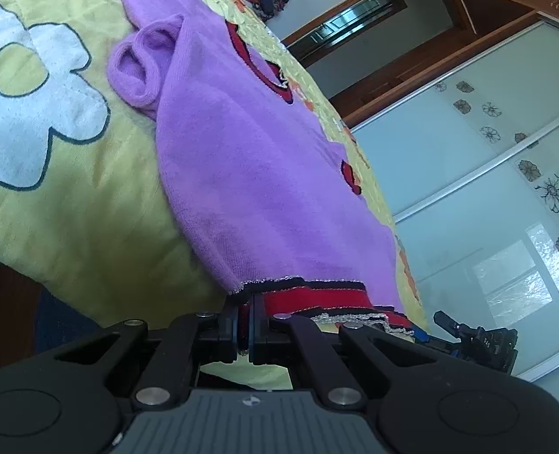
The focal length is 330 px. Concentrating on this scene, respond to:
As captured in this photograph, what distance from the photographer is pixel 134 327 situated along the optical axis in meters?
0.086

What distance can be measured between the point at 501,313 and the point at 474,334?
0.631m

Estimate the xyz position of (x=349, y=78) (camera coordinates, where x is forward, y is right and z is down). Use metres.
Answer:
(3.998, 0.969, -1.982)

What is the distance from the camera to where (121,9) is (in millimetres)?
188

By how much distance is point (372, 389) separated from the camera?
7.2 cm

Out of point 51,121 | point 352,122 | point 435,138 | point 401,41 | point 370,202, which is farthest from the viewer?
point 401,41

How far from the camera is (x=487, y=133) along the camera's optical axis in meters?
1.196

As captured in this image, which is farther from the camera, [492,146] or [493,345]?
[492,146]

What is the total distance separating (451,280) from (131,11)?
1.107m

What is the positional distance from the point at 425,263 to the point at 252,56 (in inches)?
37.17

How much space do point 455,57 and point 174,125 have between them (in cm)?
199.3

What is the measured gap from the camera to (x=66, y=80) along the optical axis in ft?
0.390

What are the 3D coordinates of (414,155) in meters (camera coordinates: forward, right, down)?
(1.427, 0.643, -0.332)

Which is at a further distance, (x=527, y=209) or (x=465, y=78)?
(x=465, y=78)

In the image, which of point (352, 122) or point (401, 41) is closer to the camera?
point (352, 122)

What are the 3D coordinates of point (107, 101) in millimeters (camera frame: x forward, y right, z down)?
(139, -85, -64)

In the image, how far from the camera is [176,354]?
0.245ft

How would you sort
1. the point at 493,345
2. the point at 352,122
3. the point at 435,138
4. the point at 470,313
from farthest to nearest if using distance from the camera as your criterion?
the point at 352,122, the point at 435,138, the point at 470,313, the point at 493,345

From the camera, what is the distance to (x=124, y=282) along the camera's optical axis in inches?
5.91

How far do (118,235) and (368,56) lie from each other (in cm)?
448.6

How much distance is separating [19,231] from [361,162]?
908 millimetres

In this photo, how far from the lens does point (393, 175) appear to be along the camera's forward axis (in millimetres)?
1444

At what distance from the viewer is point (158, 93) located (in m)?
0.159
